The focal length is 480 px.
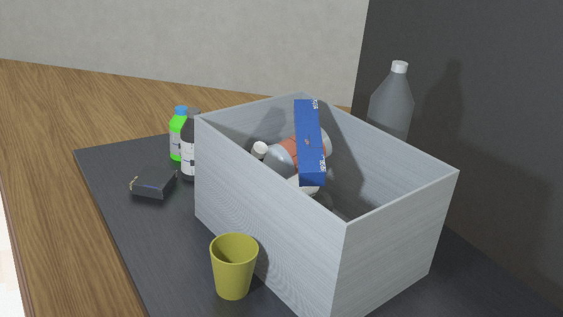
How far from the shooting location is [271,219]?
755mm

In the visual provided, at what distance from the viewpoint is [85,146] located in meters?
2.772

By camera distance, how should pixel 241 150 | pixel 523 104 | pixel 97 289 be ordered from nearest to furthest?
pixel 241 150 → pixel 523 104 → pixel 97 289

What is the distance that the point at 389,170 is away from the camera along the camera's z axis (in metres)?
0.881

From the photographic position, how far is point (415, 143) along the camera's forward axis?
54.62 inches

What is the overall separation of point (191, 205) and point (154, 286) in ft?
0.762

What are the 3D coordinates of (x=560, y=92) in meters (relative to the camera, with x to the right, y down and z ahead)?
(0.579, -0.136, 1.005)

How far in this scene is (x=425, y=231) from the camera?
790mm

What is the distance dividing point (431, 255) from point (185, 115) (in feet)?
2.011

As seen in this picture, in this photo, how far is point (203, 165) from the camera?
34.89 inches

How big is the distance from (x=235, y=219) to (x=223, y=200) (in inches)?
1.69

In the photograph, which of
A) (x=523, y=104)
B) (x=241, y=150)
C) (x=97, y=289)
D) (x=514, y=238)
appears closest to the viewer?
(x=241, y=150)

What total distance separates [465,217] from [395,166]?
0.522 metres

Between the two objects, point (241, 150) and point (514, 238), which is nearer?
point (241, 150)

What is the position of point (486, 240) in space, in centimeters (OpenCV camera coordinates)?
(52.5, 21.0, 124.0)

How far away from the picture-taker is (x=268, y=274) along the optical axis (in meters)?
0.807

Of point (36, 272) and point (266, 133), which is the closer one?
point (266, 133)

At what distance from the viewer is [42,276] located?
188.5 centimetres

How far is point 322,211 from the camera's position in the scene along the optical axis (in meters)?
0.651

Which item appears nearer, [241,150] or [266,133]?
[241,150]

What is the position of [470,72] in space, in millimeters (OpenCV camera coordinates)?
(460, -211, 1182)

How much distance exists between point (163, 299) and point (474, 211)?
2.767ft

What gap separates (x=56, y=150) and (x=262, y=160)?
2165 millimetres
